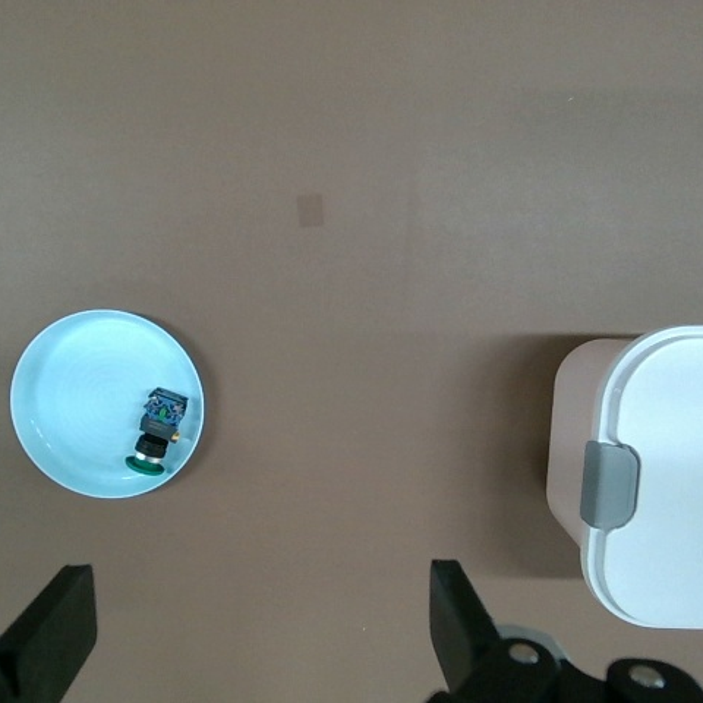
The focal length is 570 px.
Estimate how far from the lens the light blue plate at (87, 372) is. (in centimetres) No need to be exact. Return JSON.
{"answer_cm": 55}
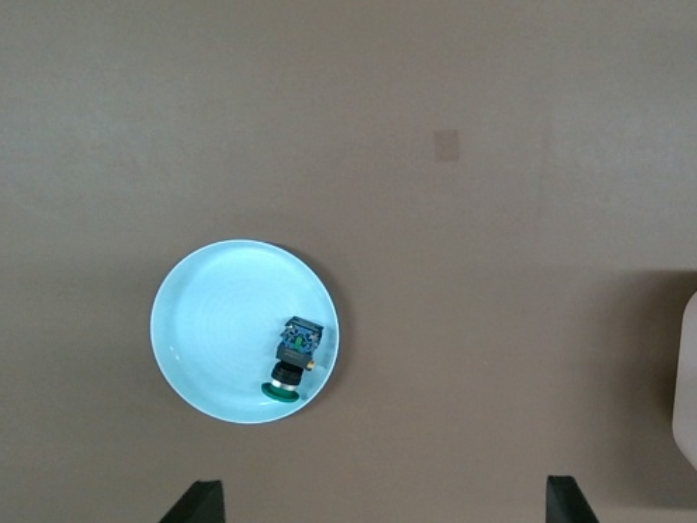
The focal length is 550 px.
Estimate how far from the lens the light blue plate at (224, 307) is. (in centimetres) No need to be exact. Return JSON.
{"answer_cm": 55}
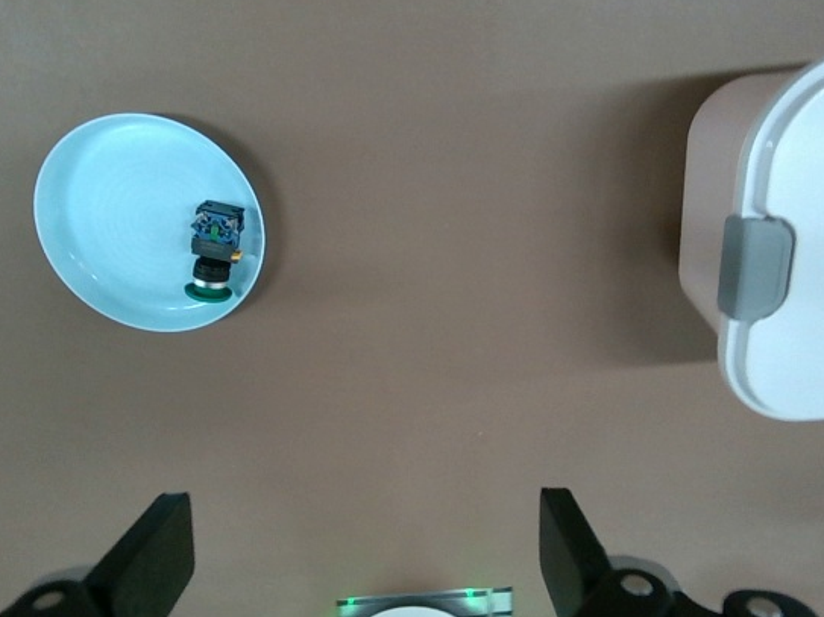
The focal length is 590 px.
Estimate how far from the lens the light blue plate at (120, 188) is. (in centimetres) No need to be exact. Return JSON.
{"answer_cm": 48}
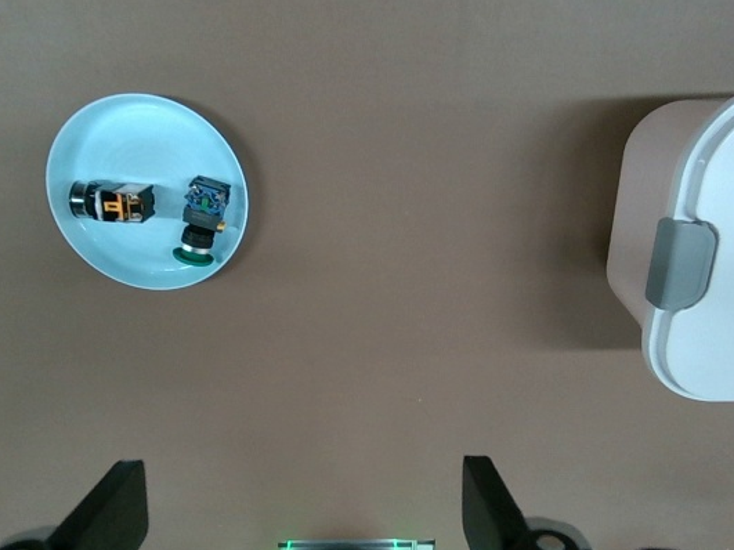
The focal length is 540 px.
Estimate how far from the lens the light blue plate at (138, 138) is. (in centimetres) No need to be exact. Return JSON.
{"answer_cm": 49}
